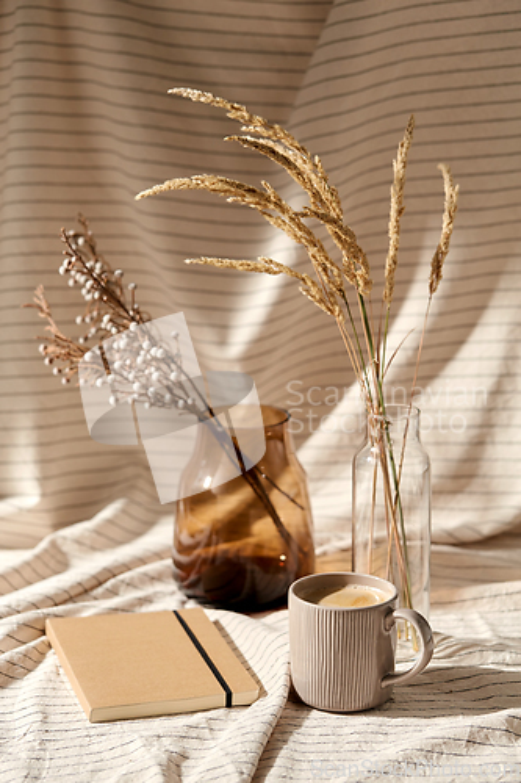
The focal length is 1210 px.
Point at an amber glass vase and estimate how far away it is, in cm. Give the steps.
Position in the image: (244, 523)
Opposite edges: (227, 606), (268, 406)
Span in the image = √((268 - 227)² + (606 - 406)²) = 204 px
Physical span ≈ 18.7 cm
Depth = focal length · physical span / span in the image = 1210 · 18.7 / 204 = 110.9 cm
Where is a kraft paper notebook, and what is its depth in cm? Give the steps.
Position in the image: (149, 664)
Opposite edges: (55, 650), (254, 680)
Span in the image = √((254 - 55)² + (680 - 650)²) = 201 px
Physical span ≈ 16.3 cm
Depth = focal length · physical span / span in the image = 1210 · 16.3 / 201 = 98.1 cm
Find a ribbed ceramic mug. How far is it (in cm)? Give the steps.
Position in the image: (348, 644)
Opposite edges: (298, 580), (388, 697)
Span in the image = √((388 - 298)² + (697 - 580)²) = 148 px
Physical span ≈ 11.1 cm
Depth = focal length · physical span / span in the image = 1210 · 11.1 / 148 = 90.8 cm
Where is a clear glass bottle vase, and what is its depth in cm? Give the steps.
Position in the image: (393, 506)
Opposite edges: (387, 406), (406, 631)
Span in the image = √((406 - 387)² + (631 - 406)²) = 226 px
Physical span ≈ 19.4 cm
Depth = focal length · physical span / span in the image = 1210 · 19.4 / 226 = 103.9 cm
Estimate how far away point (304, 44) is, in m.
1.379
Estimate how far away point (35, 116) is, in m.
1.321
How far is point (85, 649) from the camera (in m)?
1.005
